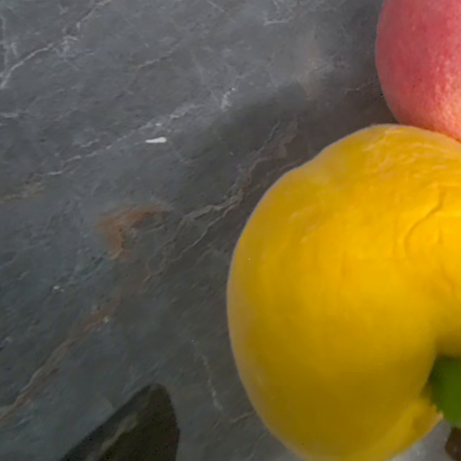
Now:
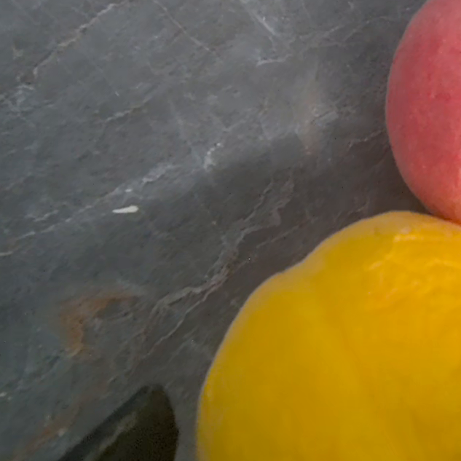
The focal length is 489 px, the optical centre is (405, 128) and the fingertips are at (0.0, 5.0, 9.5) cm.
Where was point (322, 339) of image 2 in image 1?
[332, 192]
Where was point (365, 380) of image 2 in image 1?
[366, 218]
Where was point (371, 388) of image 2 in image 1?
[371, 224]
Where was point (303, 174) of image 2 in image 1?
[305, 116]
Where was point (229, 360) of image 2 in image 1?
[256, 223]
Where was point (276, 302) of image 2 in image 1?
[291, 180]
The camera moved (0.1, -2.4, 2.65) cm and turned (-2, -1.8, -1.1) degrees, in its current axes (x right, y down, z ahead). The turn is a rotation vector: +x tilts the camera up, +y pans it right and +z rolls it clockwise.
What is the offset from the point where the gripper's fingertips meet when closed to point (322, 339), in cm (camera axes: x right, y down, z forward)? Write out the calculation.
Same point in image 1: (332, 192)
Lens distortion: small
With the camera's turn undone = (332, 192) rotated by (2, 1.8, 1.1) degrees = (347, 173)
Parallax in y = 173 - 339 = -166 px
Pixels from centre = 173 - 128 = 45 px
Depth = (focal length * move down - pixels from centre * move ahead) / parallax = (489 * (-2.4) - 45 * 2.65) / (-166) = (-1173.6 - 119.25) / (-166) = -1292.85 / (-166) = 7.8 cm
Right of the camera ≈ -1.3 cm
Down from the camera ≈ 3.1 cm
From the fingertips = (right, down, depth) - fingertips = (-1.3, 3.1, 7.8) - (0.0, 5.0, 9.5) = (-1.3, -1.9, -1.7) cm
Between the fingers? no
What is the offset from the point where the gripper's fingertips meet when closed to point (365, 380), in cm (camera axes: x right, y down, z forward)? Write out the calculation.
Same point in image 1: (366, 218)
Lens distortion: small
With the camera's turn undone = (366, 218) rotated by (2, 1.8, 1.1) degrees = (380, 200)
Parallax in y = 200 - 380 = -180 px
Pixels from centre = 200 - 128 = 72 px
Depth = (focal length * move down - pixels from centre * move ahead) / parallax = (489 * (-2.4) - 72 * 2.65) / (-180) = (-1173.6 - 190.8) / (-180) = -1364.4 / (-180) = 7.6 cm
Right of the camera ≈ -0.6 cm
Down from the camera ≈ 3.7 cm
From the fingertips = (right, down, depth) - fingertips = (-0.6, 3.7, 7.6) - (0.0, 5.0, 9.5) = (-0.6, -1.3, -1.9) cm
Between the fingers? no
